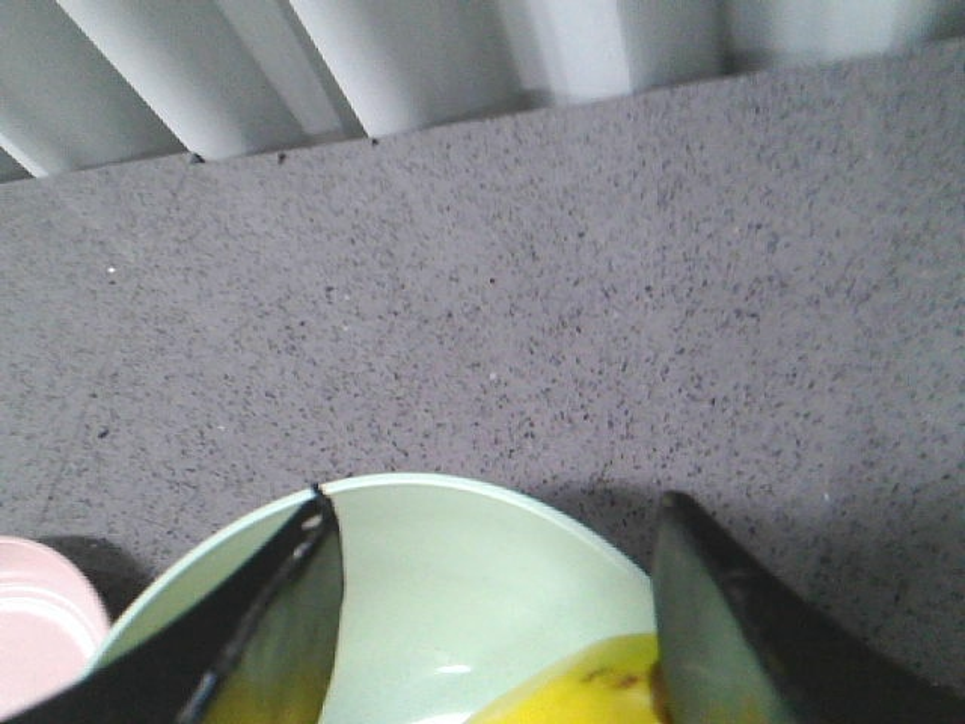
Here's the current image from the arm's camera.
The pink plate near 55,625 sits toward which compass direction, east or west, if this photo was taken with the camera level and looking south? East
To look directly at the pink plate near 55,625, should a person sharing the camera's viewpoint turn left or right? Left
